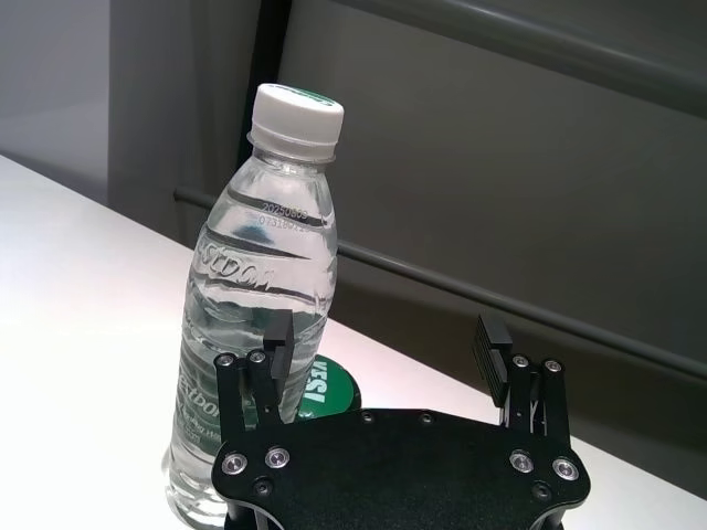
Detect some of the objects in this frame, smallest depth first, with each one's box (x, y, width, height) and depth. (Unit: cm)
1. clear plastic water bottle: [166, 84, 178, 445], 15.9 cm
2. green round container: [296, 356, 65, 65], 30.5 cm

